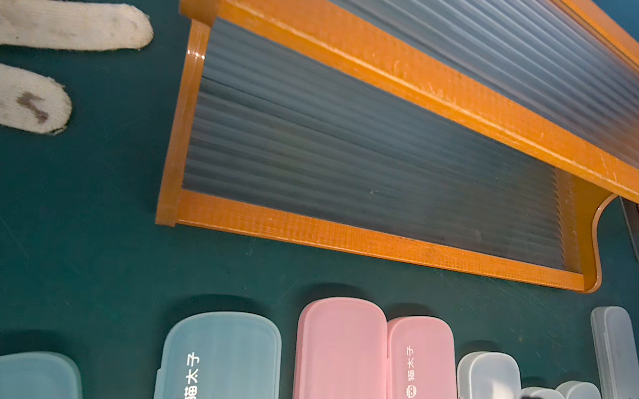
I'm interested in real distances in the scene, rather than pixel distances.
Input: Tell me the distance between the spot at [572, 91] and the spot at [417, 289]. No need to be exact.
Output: 0.19 m
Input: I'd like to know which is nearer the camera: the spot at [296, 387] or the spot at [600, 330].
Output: the spot at [296, 387]
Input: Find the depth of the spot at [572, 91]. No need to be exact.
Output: 0.21 m
